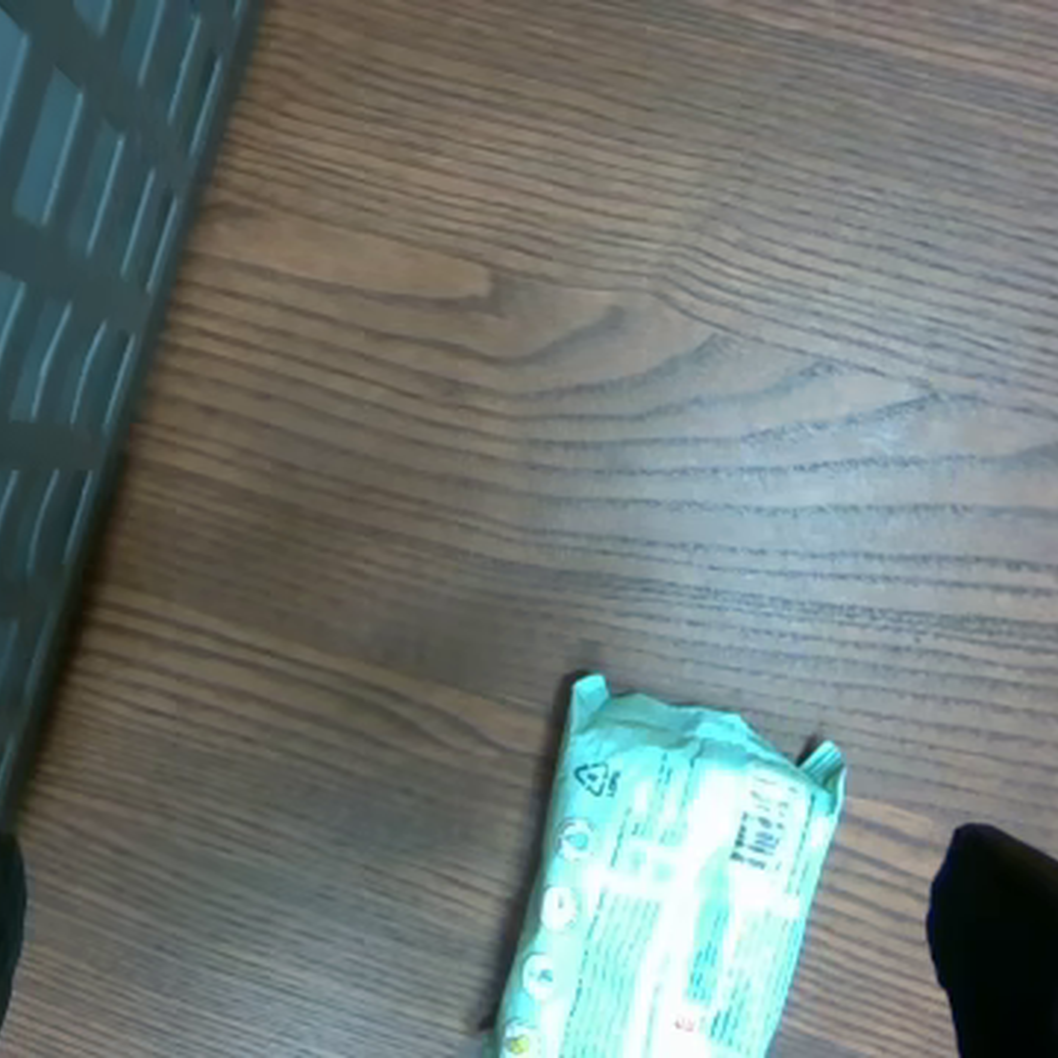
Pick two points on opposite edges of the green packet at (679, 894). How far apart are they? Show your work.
True span ≈ 7.1 cm
Endpoints: (545, 864), (803, 923)
Span in the image = √((803 - 545)² + (923 - 864)²) = 265 px
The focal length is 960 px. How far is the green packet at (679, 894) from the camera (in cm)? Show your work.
Depth = focal length × true span / span in the image = 960 × 7.1 / 265 = 25.7 cm
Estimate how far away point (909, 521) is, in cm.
27.5
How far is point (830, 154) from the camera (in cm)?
27.4
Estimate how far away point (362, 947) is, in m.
0.290
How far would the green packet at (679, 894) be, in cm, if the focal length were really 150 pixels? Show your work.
Depth = focal length × true span / span in the image = 150 × 7.1 / 265 = 4.0 cm
